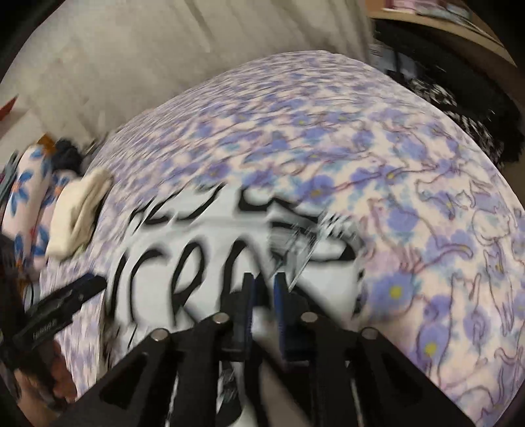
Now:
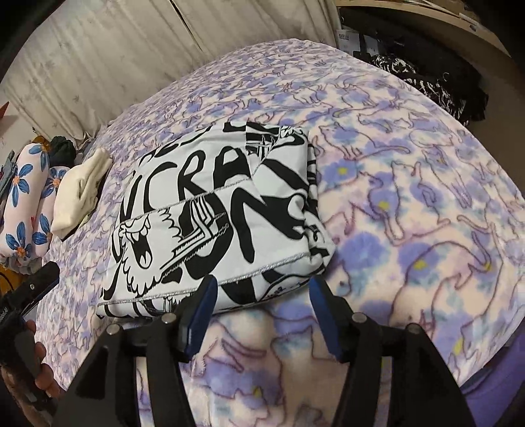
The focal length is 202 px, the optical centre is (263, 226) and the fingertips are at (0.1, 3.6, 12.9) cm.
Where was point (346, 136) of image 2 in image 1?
[403, 224]
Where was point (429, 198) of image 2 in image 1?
[478, 333]
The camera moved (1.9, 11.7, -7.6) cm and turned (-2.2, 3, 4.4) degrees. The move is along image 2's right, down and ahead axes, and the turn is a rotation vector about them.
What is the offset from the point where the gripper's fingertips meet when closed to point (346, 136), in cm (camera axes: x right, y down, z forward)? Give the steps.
Match in image 1: (403, 224)
Lens distortion: too large to triangulate
Depth ≈ 26.9 cm
Right of the camera ≈ 12.7 cm
Down from the camera ≈ -13.8 cm
Offset = (right, down, depth) − fingertips = (12.7, -13.8, 26.9) − (0.1, 3.6, 12.9) = (12.6, -17.4, 14.0) cm
Would the fingertips close on that exact spot? no
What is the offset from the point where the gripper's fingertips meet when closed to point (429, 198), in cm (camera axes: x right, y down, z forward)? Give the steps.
Match in image 1: (478, 333)
Lens distortion: too large to triangulate
Depth ≈ 17.4 cm
Right of the camera ≈ 19.5 cm
Down from the camera ≈ -3.2 cm
Offset = (right, down, depth) − fingertips = (19.5, -3.2, 17.4) − (0.1, 3.6, 12.9) = (19.4, -6.8, 4.5) cm
Would the fingertips close on that exact spot? no
